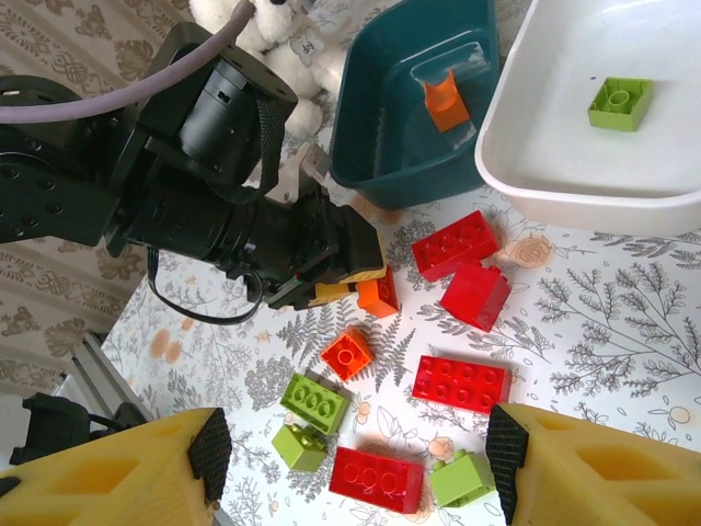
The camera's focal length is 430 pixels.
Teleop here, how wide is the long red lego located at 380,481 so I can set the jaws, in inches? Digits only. 1.2
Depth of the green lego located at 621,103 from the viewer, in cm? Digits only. 30.8
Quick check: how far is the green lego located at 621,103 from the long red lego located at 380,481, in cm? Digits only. 32.1
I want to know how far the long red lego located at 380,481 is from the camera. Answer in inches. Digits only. 11.6
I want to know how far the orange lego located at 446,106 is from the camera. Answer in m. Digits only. 0.407
